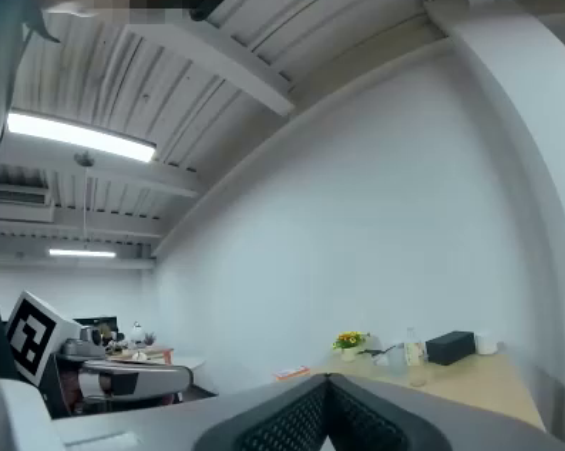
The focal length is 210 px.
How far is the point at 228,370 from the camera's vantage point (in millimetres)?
2045

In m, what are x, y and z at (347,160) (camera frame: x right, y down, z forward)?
(0.434, -0.464, 1.430)

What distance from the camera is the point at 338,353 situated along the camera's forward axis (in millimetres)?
1195

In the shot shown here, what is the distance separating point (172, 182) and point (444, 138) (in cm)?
267.2

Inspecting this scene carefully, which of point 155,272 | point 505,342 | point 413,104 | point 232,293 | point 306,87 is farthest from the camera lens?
point 155,272

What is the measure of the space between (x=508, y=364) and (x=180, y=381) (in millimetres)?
970

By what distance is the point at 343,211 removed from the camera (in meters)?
1.384

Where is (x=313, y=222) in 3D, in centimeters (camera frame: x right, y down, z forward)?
(22.3, -2.4, 154.1)

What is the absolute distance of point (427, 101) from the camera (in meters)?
1.098

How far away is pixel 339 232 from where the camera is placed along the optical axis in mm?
1378

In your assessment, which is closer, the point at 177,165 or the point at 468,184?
the point at 468,184

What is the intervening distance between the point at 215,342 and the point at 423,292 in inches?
90.46

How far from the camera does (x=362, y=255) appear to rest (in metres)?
1.230

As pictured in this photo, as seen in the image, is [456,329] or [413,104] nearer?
[456,329]

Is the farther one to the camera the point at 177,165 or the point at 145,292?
the point at 145,292

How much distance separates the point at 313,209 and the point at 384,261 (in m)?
0.649

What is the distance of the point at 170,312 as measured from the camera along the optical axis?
338.0 centimetres

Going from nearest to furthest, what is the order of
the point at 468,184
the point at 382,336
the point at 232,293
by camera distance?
the point at 468,184 < the point at 382,336 < the point at 232,293

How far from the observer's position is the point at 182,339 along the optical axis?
293.3 centimetres

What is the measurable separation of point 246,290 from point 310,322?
783 millimetres

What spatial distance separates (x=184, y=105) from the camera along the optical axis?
189.2cm

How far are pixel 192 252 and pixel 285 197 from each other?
176.5 cm

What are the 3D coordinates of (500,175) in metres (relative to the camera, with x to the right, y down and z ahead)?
(1.076, -0.321, 0.753)
